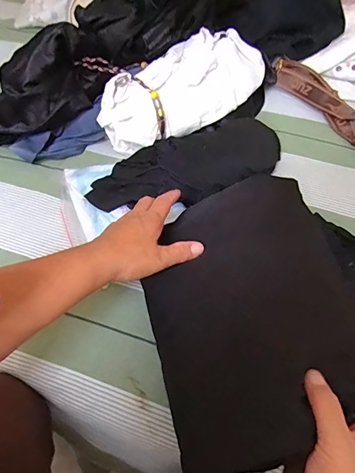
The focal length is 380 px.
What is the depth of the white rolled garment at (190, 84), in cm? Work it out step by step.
Endpoints: (104, 132), (257, 49)
Actual span ≈ 27.8 cm
Span in the image = √((257 − 104)² + (132 − 49)²) = 174 px
Depth = focal length × actual span ÷ span in the image = 380 × 27.8 ÷ 174 = 60.7 cm
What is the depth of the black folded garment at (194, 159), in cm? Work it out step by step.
Endpoints: (87, 199), (279, 140)
Actual span ≈ 29.9 cm
Span in the image = √((279 − 87)² + (199 − 140)²) = 201 px
Depth = focal length × actual span ÷ span in the image = 380 × 29.9 ÷ 201 = 56.5 cm
